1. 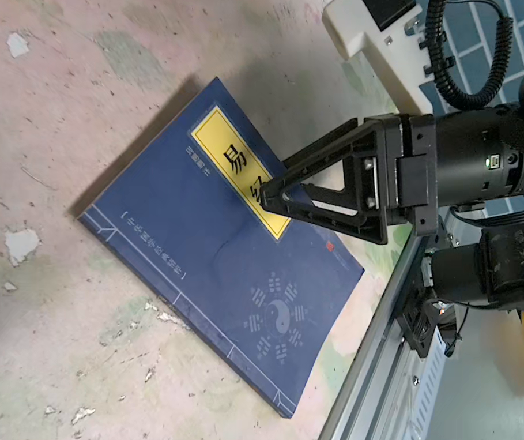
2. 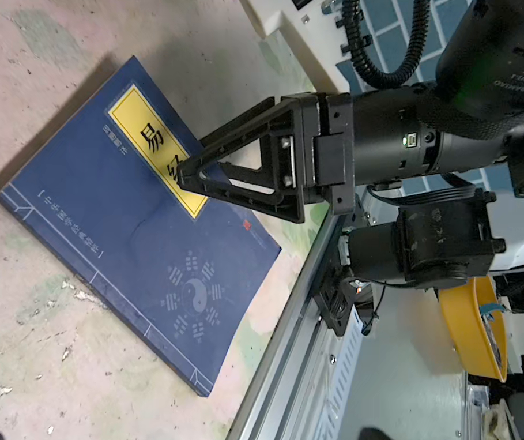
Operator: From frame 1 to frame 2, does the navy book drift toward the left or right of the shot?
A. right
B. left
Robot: B
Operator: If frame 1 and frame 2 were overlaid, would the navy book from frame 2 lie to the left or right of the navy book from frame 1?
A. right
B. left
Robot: B
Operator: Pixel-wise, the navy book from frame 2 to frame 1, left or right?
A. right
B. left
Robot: A
